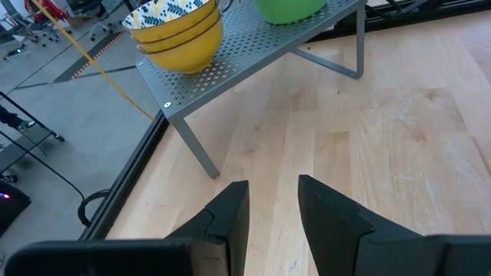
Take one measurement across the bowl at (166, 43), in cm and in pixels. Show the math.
True span ~ 9.9 cm
Opposite edges: (142, 50), (219, 15)
Span in pixels = sqrt((219 - 142)**2 + (50 - 15)**2) = 85 px
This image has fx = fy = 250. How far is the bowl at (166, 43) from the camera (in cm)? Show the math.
Depth = focal length * true span / span in pixels = 250 * 9.9 / 85 = 29.1 cm
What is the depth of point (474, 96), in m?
0.33
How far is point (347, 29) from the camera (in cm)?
51.8
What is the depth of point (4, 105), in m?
2.53
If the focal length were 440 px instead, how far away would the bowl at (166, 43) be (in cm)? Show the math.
Depth = focal length * true span / span in pixels = 440 * 9.9 / 85 = 51.2 cm
